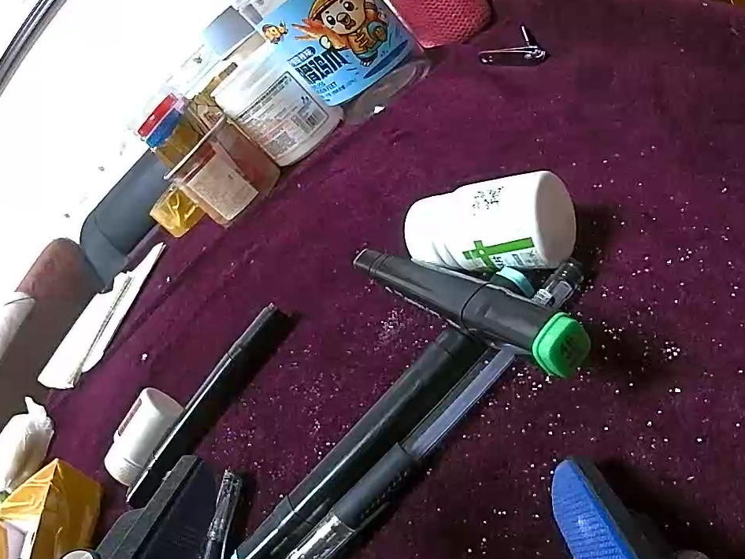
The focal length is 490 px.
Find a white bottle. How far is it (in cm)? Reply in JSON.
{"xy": [521, 219], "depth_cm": 14.7}
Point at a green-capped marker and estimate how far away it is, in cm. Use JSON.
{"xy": [561, 346], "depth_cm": 10.5}
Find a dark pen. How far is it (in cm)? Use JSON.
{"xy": [227, 496], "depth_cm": 19.7}
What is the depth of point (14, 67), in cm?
126.9
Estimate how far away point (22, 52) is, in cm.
123.9
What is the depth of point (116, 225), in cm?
157.7
